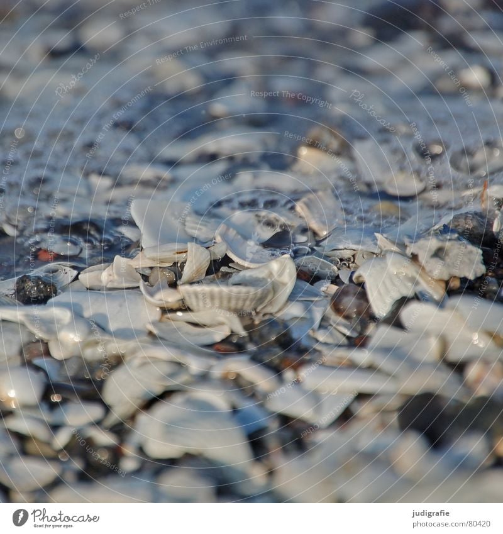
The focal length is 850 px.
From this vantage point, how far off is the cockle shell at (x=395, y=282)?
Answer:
About 0.218 m
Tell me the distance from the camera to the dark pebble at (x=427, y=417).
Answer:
About 0.198 m
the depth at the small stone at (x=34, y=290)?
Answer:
About 0.224 m
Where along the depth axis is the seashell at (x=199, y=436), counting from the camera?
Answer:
About 0.196 m
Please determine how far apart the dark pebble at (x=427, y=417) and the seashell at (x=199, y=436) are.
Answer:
About 0.053 m
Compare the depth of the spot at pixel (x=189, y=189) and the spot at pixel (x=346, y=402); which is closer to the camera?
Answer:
The spot at pixel (x=346, y=402)
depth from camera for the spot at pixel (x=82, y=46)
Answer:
About 0.241 m
